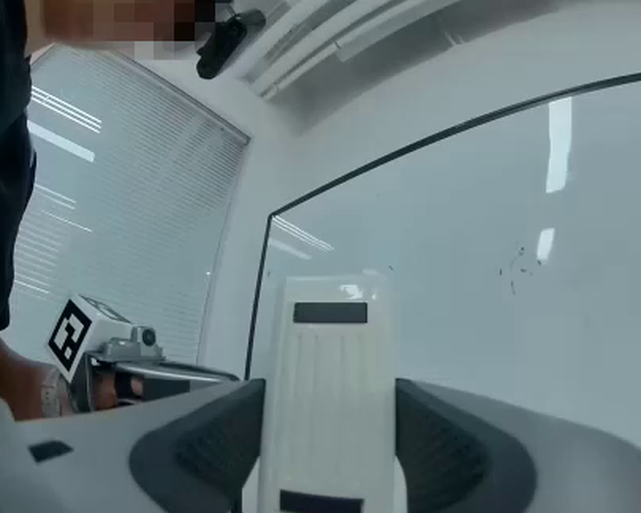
sensor-to-point [407, 445] distance	7 centimetres
sensor-to-point [155, 415] distance	5 centimetres
3D dist point [488, 94] to point [155, 415]	116 centimetres
closer one (point [488, 94], point [276, 84])	point [488, 94]
measured distance point [301, 174] to point [235, 159]	38 centimetres
